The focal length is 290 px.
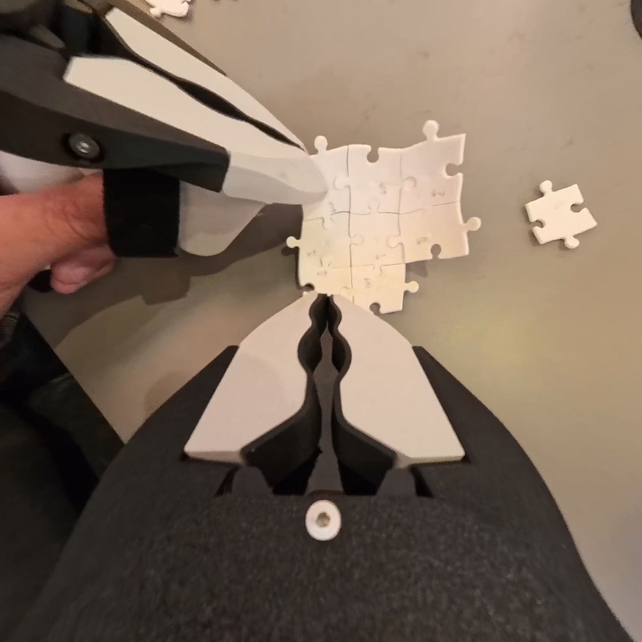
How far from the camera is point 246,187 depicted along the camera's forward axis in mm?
106

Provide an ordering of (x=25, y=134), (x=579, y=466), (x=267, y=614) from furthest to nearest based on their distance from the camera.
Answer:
1. (x=579, y=466)
2. (x=25, y=134)
3. (x=267, y=614)

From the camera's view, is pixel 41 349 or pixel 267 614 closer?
pixel 267 614

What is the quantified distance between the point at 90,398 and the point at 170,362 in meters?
0.046

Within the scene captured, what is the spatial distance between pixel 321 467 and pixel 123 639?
4.40 inches

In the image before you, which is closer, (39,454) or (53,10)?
(53,10)

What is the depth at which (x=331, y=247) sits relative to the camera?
0.152m

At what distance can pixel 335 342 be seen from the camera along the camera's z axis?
3.90 inches

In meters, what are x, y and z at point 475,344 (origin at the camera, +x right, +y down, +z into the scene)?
(0.080, 0.012, 0.145)

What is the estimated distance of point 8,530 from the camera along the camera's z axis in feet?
0.418

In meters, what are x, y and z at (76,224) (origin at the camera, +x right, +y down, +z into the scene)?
(-0.082, -0.032, 0.099)

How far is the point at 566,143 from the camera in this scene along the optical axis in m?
0.158

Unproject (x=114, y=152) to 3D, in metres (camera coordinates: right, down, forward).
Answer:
(-0.054, -0.044, 0.076)

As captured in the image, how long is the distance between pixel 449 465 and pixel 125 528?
0.063 m

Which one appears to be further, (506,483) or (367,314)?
(367,314)

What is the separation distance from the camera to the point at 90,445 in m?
0.167

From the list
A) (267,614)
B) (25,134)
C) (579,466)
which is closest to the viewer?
(267,614)

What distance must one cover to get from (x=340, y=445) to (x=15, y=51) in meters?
0.120

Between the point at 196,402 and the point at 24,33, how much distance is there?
10.1 centimetres

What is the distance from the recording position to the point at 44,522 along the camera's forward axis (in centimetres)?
13.7

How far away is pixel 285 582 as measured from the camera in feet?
0.139

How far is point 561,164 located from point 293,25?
0.605ft

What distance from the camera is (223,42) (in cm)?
18.7
